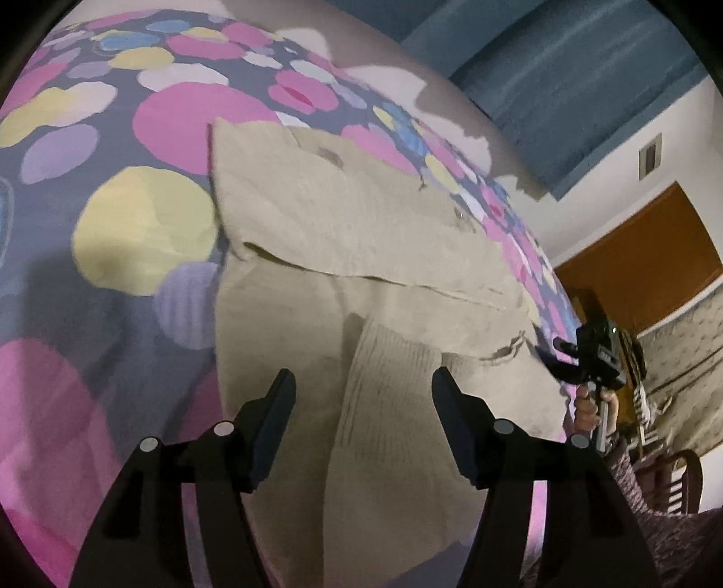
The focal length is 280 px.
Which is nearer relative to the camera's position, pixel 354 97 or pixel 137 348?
pixel 137 348

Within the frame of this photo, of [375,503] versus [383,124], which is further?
[383,124]

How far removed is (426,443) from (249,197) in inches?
7.53

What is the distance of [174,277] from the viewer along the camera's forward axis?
0.380ft

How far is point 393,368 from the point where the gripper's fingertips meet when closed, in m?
0.036

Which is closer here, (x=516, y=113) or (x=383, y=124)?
(x=383, y=124)

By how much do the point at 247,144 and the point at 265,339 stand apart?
0.174 meters

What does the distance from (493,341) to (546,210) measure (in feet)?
4.992

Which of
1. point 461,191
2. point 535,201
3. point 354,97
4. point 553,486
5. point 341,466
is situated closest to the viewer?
point 553,486

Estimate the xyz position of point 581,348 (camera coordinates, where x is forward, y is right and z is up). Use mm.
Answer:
(289, 299, -63)

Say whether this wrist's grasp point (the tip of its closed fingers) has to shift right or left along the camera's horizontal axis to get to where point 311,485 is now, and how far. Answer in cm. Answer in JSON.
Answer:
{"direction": "left", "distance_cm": 2.3}

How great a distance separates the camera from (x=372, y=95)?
1.693 ft

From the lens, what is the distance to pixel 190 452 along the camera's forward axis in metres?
0.062

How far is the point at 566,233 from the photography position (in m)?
1.634

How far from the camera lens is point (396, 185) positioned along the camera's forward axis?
13.09 inches

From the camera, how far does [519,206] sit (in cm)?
124.8

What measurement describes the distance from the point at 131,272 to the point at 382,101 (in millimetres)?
659

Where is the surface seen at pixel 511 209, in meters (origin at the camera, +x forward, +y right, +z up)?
(0.874, 0.545, 0.343)

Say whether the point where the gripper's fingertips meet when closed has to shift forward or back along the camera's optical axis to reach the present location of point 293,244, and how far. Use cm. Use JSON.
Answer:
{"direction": "forward", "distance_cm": 4.0}

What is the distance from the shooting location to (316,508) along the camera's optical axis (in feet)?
0.316

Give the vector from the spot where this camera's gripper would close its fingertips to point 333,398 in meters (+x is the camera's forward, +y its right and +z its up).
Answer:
(0.002, -0.015, -0.013)

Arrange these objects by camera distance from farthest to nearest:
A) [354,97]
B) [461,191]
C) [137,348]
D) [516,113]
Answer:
[516,113] → [461,191] → [354,97] → [137,348]

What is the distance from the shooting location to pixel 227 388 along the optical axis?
0.104 meters

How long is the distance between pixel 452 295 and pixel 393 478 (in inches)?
7.68

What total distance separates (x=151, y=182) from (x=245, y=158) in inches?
3.20

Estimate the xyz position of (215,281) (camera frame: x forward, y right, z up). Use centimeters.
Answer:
(13.0, -7.7, 1.1)

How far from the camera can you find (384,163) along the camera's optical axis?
0.348 m
